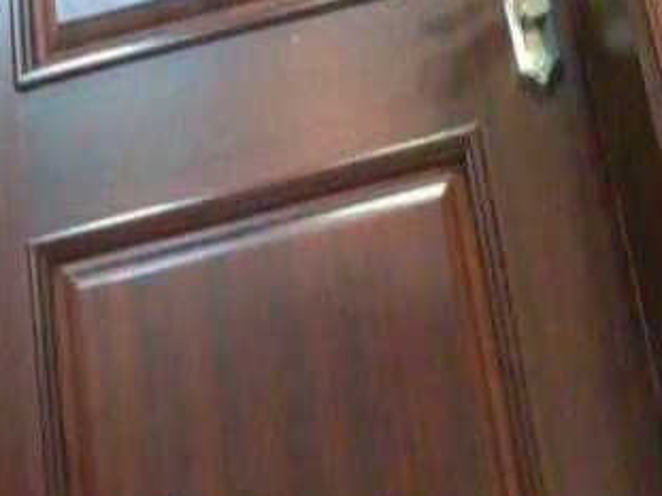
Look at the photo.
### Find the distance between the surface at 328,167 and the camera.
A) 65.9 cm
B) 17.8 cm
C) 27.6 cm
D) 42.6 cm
A) 65.9 cm

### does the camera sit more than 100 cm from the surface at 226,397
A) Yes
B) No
B) No

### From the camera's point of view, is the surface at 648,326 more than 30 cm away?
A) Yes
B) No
A) Yes

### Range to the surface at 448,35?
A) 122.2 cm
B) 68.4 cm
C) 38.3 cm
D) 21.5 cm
B) 68.4 cm

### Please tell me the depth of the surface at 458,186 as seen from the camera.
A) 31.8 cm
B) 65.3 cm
B) 65.3 cm

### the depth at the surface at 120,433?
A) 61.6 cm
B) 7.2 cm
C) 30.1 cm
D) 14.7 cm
A) 61.6 cm

